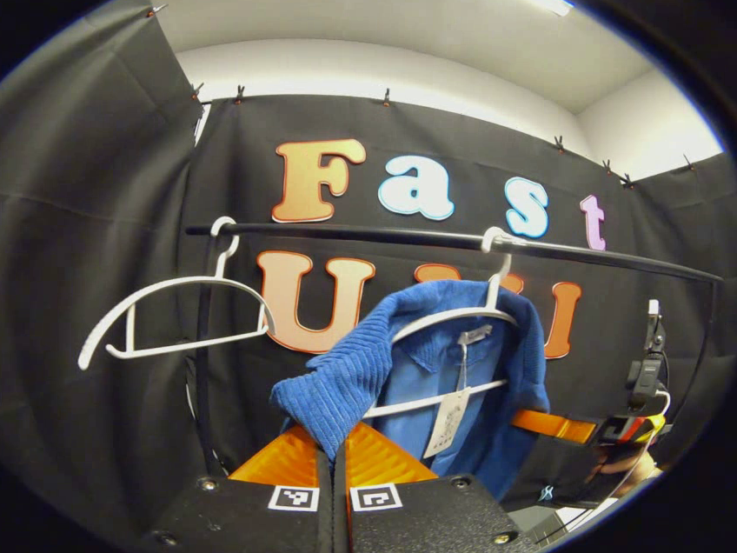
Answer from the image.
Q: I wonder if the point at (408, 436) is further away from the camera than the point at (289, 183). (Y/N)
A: N
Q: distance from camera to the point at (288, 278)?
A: The depth is 746 mm.
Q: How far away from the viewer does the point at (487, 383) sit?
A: Approximately 271 mm.
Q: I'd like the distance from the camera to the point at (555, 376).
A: The depth is 725 mm.
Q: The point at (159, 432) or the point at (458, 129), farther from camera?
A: The point at (458, 129), it's more distant.
